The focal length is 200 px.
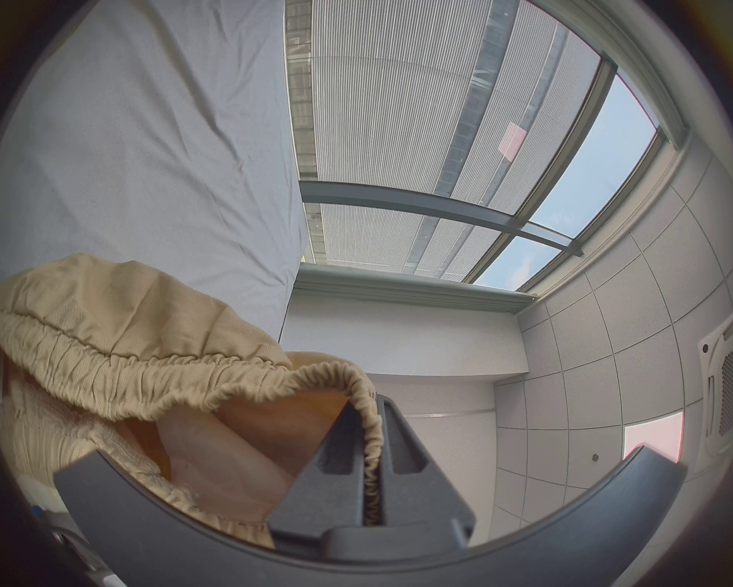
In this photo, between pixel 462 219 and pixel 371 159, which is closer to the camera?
pixel 371 159

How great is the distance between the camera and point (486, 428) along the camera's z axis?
2.35 m

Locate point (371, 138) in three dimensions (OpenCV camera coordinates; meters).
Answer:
(0.030, -0.897, 0.964)

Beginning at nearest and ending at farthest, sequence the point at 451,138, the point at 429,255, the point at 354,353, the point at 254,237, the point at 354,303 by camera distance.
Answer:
1. the point at 254,237
2. the point at 451,138
3. the point at 429,255
4. the point at 354,353
5. the point at 354,303

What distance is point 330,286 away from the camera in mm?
1902

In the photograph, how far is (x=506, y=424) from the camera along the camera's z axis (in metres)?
2.18

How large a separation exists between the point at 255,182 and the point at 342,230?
2.946ft

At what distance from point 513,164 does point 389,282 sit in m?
1.37

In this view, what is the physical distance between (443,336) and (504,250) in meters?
1.09

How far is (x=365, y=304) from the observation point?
2.14 meters

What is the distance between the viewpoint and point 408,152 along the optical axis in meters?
1.03

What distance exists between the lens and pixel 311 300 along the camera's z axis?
206.7cm

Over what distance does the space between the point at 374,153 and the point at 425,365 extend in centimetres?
188.2

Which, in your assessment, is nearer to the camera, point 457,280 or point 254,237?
point 254,237

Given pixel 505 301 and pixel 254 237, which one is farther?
pixel 505 301

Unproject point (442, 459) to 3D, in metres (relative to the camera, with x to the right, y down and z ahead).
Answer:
(1.059, 2.306, 2.146)

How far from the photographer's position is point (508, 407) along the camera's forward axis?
2.23 metres

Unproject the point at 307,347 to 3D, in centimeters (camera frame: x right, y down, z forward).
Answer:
(-58.1, 53.3, 186.9)

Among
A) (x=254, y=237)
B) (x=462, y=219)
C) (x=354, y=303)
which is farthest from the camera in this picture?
(x=354, y=303)

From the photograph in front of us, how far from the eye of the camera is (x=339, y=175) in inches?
47.11

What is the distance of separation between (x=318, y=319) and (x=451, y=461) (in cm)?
271.7

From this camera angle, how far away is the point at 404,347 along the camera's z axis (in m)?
1.97

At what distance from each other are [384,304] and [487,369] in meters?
1.40
